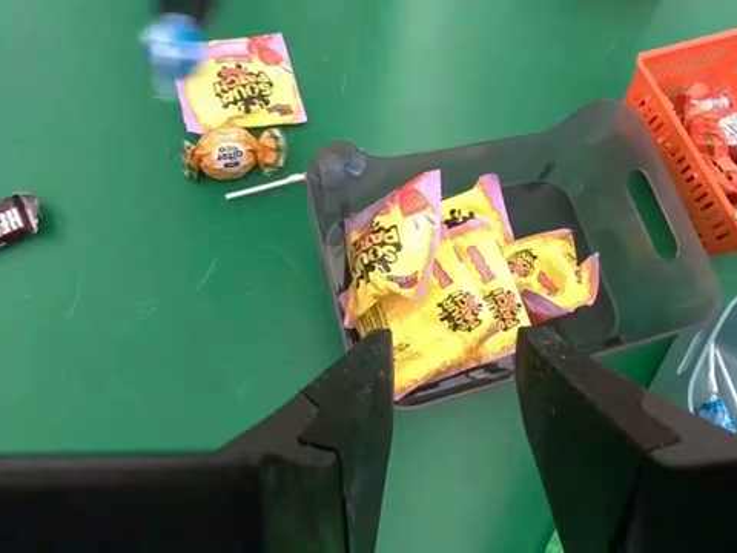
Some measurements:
### Would the yellow packet @ [241, 80] survive a crop that discards everything to the left of the gripper?
no

### Pushed sideways the short way to the frame's border, which border does the yellow packet @ [241, 80] hit, right or left?
left

